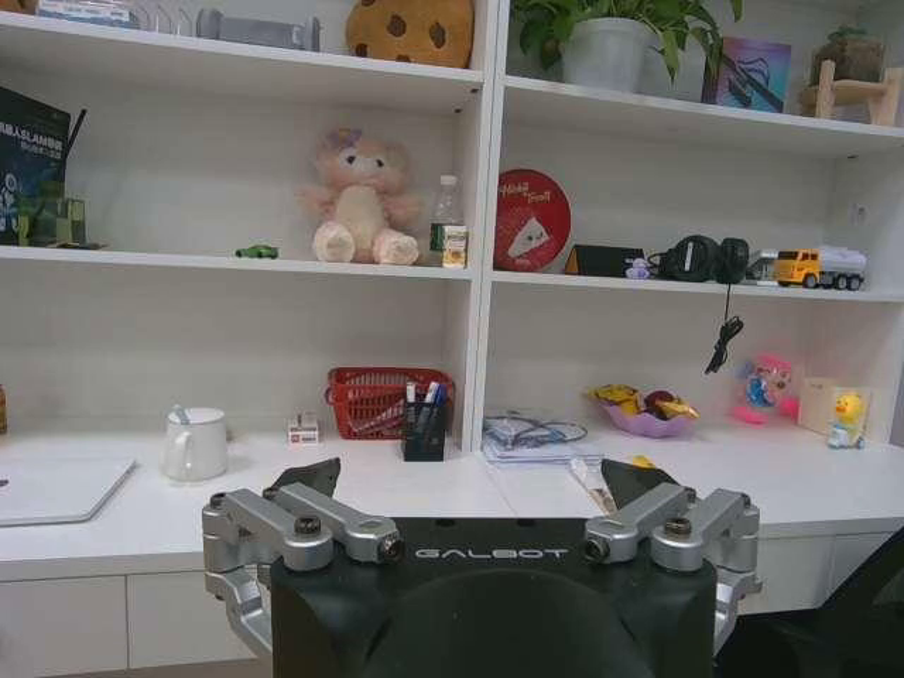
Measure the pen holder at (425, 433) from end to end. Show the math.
Real size ≈ 10.1 cm
Edges: (425, 404), (425, 461)
Size in pixels = 461 − 404 = 57 px
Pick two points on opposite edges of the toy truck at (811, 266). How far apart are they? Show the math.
Real size ≈ 21.0 cm
Edges: (776, 264), (865, 270)
Size in pixels = √((865 − 776)² + (270 − 264)²) = 89 px
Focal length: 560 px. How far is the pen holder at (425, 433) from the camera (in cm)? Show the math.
Depth = focal length × real size / size in pixels = 560 × 10.1 / 57 = 99.2 cm
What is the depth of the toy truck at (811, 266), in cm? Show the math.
Depth = focal length × real size / size in pixels = 560 × 21.0 / 89 = 132.1 cm
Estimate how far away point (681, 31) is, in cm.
97.9
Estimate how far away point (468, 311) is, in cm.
102.6
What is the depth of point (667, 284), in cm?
108.0
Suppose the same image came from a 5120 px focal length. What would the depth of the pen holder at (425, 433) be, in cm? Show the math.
Depth = focal length × real size / size in pixels = 5120 × 10.1 / 57 = 907.2 cm
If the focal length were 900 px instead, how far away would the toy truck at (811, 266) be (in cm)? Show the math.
Depth = focal length × real size / size in pixels = 900 × 21.0 / 89 = 212.4 cm
